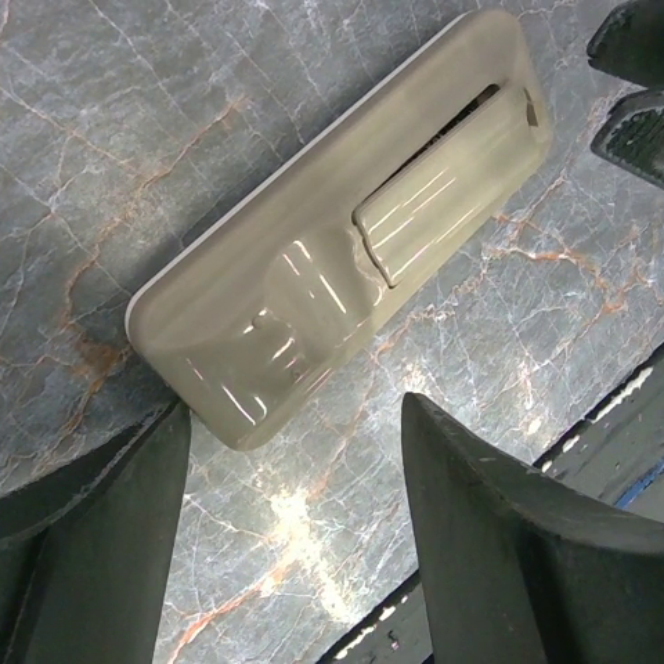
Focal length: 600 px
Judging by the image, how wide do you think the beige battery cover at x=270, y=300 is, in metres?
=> About 0.046 m.
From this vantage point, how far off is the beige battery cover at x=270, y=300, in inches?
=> About 5.3 in.
